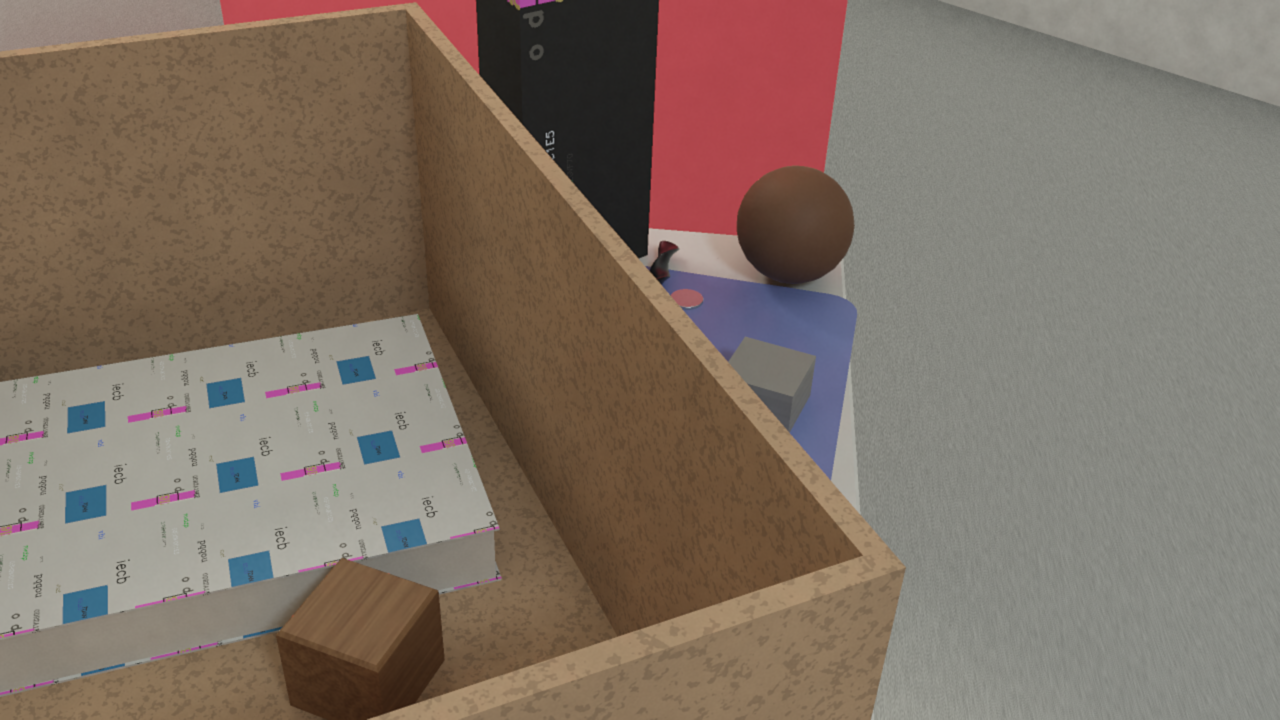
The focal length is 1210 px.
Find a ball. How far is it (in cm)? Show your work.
Pixel: (795, 224)
Edges: (736, 225), (854, 225)
Span in pixels = 854 - 736 = 118 px
True span ~ 6.5 cm
Distance = focal length * true span / span in pixels = 1210 * 6.5 / 118 = 66.7 cm
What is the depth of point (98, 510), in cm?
48.5
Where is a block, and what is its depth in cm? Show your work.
Pixel: (776, 377)
Edges: (733, 356), (808, 397)
Span in pixels = sqrt((808 - 733)**2 + (397 - 356)**2) = 85 px
True span ~ 4.2 cm
Distance = focal length * true span / span in pixels = 1210 * 4.2 / 85 = 59.8 cm
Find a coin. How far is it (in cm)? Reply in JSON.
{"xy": [687, 299], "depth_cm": 68.2}
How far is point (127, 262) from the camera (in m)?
0.576
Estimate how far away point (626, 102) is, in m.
0.652
